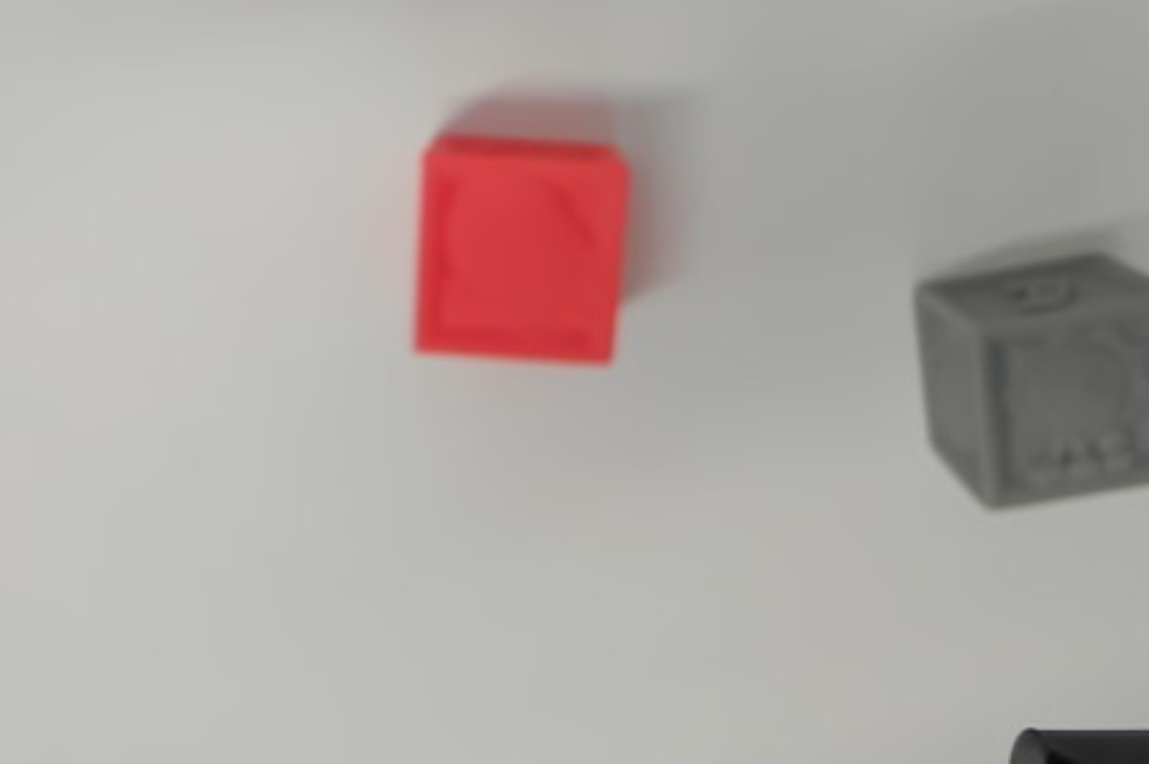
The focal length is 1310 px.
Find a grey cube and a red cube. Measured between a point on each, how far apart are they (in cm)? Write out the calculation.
Grey cube: pixel (1054, 359), depth ≈ 35.6 cm
Red cube: pixel (523, 216), depth ≈ 34.5 cm
Gap in the image plane ≈ 14.7 cm
Depth gap = 35.6 − 34.5 = 1.1 cm
Straight-line distance = √(gap in the image plane² + depth gap²) = √(14.7² + 1.1²) = 14.7 cm
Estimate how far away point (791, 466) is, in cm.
41.9
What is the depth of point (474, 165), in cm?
34.1
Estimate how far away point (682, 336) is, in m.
0.407
